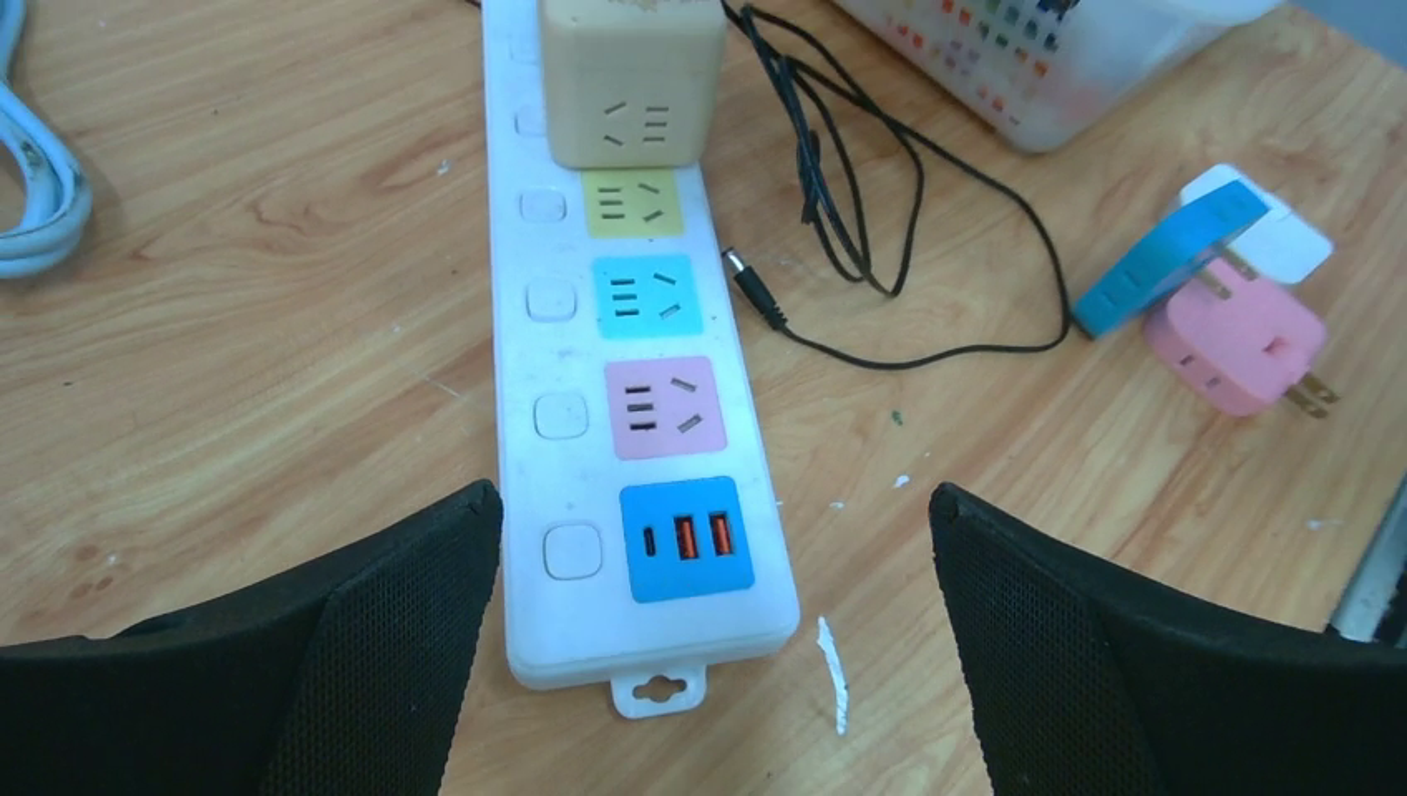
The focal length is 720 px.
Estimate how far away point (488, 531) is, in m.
0.140
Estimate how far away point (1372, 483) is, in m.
0.285
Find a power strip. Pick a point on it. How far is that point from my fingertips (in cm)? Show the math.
Where the fingertips would meet: at (712, 494), depth ≈ 14.9 cm
Power strip: at (518, 355), depth ≈ 22.0 cm
Ahead = object depth - fingertip depth = 22.0 - 14.9 = 7.1 cm
Right of the fingertips ≈ -6.0 cm
Down from the fingertips ≈ -3.4 cm
Straight-line distance = √(ahead² + right² + down²) = √(7.1² + (-6.0)² + (-3.4)²) = 9.9 cm
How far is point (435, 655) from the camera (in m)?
0.114
